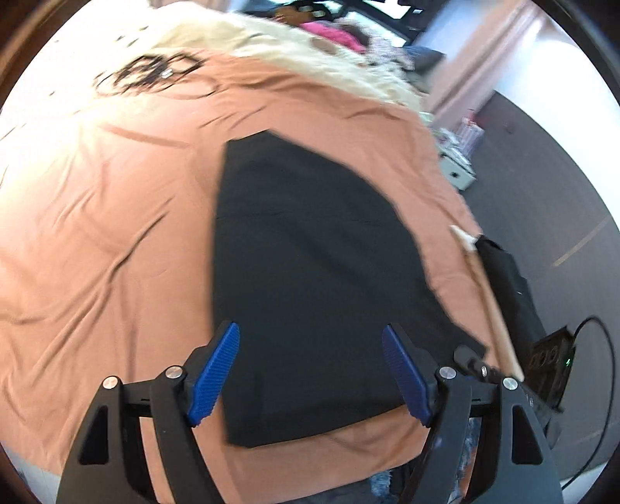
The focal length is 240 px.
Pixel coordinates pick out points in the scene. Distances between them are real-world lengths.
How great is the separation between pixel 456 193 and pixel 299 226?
750 mm

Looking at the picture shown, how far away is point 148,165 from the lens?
268 mm

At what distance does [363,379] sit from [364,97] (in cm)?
84.5

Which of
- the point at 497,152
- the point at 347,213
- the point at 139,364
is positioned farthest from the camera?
the point at 497,152

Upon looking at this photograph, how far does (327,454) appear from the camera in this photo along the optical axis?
180 mm

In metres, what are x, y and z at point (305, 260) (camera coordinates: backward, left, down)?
(-0.274, 0.002, -0.004)

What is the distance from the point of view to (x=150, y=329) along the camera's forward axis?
17.9 cm

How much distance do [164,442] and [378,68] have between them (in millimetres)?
1778

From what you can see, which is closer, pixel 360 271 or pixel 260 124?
pixel 360 271

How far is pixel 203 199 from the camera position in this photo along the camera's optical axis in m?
0.278

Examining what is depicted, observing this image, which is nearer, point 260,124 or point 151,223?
point 151,223

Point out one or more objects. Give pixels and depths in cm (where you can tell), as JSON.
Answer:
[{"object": "salmon-coloured bed sheet", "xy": [108, 233], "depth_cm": 19.8}, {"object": "black garment", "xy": [310, 271], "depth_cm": 27.0}, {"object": "cream blanket", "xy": [279, 47]}]

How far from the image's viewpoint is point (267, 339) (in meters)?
0.209

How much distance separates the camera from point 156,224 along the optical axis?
233 millimetres

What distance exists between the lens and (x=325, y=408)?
0.193 m

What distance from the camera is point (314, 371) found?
20.9 centimetres

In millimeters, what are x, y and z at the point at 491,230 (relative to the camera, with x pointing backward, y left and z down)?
(-1222, -1212, -218)

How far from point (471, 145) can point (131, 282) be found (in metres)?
1.993
